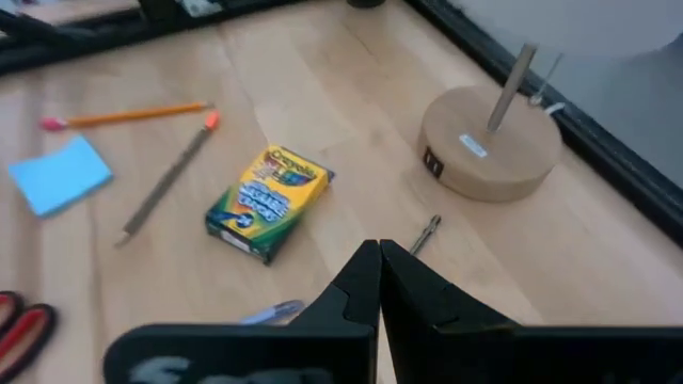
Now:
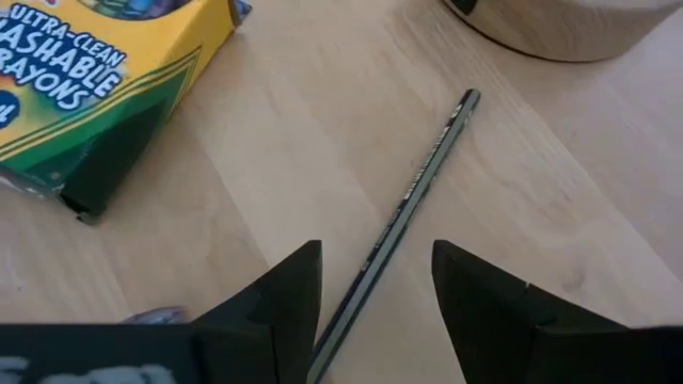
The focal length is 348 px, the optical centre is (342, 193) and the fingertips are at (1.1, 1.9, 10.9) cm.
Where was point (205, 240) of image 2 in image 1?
[312, 275]
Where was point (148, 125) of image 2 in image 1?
[293, 227]
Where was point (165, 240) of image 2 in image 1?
[297, 275]
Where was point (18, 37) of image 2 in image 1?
[253, 193]
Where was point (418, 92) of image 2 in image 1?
[411, 214]
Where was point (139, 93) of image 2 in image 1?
[294, 215]
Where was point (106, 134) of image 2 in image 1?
[282, 231]
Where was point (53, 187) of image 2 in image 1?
[265, 249]
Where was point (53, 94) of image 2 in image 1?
[264, 215]
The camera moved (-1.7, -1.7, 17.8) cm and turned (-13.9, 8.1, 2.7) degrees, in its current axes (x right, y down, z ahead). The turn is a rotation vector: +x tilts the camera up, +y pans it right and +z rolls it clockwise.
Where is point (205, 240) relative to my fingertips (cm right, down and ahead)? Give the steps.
Same point in image 1: (312, 275)
Lens distortion: small
Without the rotation = (312, 275) rotated by (13.9, -8.1, -2.7) degrees = (265, 192)
Shift in x = 265 - 205 = 60 px
Pixels from centre = 265 - 342 = -77 px
Depth = (focal length * move right - pixels from centre * move ahead) / shift = (348 * (-1.7) - (-77) * 17.8) / 60 = (-591.6 - (-1370.6)) / 60 = 779 / 60 = 13.0 cm
Right of the camera = (x - centre x) * depth / focal length = (205 - 342) * 13.0 / 348 = -5.1 cm
Down from the camera = (y - centre y) * depth / focal length = (240 - 193) * 13.0 / 348 = 1.8 cm
From the fingertips = (right, down, depth) - fingertips = (-5.1, 1.8, 13.0) - (1.1, 1.9, 10.9) = (-6.2, -0.1, 2.1) cm
Between the fingers? no
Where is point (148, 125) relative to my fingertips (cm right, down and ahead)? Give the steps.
Same point in image 1: (293, 227)
Lens distortion: small
Without the rotation = (293, 227) rotated by (13.9, -8.1, -2.7) degrees = (241, 145)
Shift in x = 241 - 148 = 93 px
Pixels from centre = 241 - 342 = -101 px
Depth = (focal length * move right - pixels from centre * move ahead) / shift = (348 * (-1.7) - (-101) * 17.8) / 93 = (-591.6 - (-1797.8)) / 93 = 1206.2 / 93 = 13.0 cm
Right of the camera = (x - centre x) * depth / focal length = (148 - 342) * 13.0 / 348 = -7.2 cm
Down from the camera = (y - centre y) * depth / focal length = (125 - 193) * 13.0 / 348 = -2.5 cm
From the fingertips = (right, down, depth) - fingertips = (-7.2, -2.5, 13.0) - (1.1, 1.9, 10.9) = (-8.3, -4.4, 2.1) cm
Between the fingers? no
